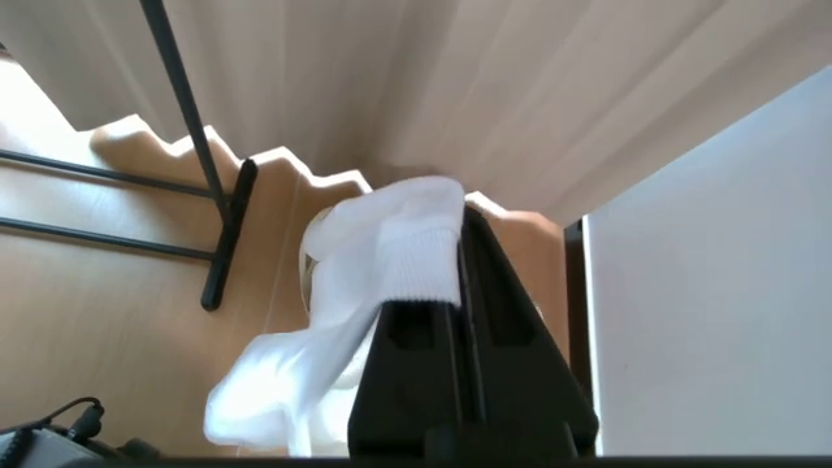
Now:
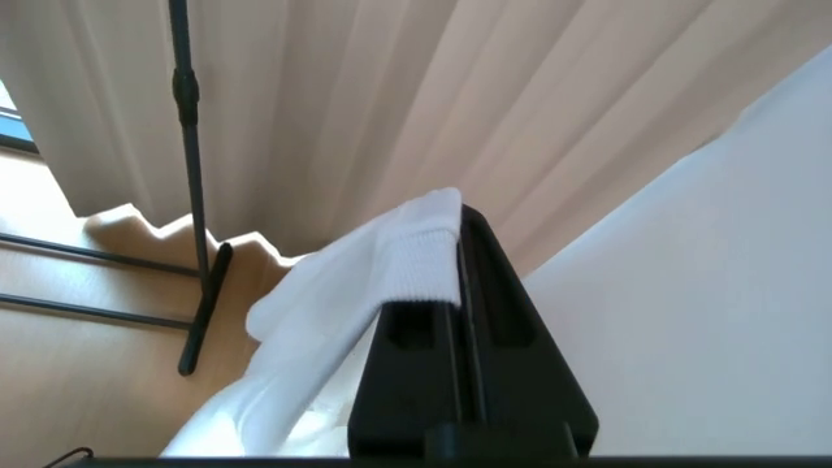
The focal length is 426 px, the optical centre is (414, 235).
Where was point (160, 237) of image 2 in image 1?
[174, 154]
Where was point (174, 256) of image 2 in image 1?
[191, 176]
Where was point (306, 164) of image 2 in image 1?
[332, 44]
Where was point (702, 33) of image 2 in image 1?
out of view
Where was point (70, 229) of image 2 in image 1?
[76, 144]
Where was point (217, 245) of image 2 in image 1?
[239, 162]
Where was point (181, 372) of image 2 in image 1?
[205, 307]
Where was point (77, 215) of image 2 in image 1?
[77, 129]
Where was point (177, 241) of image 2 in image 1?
[193, 158]
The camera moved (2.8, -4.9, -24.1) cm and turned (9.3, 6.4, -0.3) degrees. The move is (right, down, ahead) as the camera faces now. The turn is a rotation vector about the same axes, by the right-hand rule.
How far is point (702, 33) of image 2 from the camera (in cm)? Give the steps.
Same point in image 1: out of view, so can't triangulate
Depth by eye: about 70.2 cm
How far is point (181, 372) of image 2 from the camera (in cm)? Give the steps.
Same point in image 1: (205, 307)
Lens distortion: small
Without the rotation = (205, 307) rotated by (-9.3, -6.4, 0.3) degrees = (131, 387)
Parallax in x = 131 - 181 = -50 px
Pixels from centre = 131 - 414 = -283 px
Depth = (focal length * move right - pixels from centre * move ahead) / parallax = (426 * 2.8 - (-283) * (-24.1)) / (-50) = (1192.8 - 6820.3) / (-50) = -5627.5 / (-50) = 112.5 cm
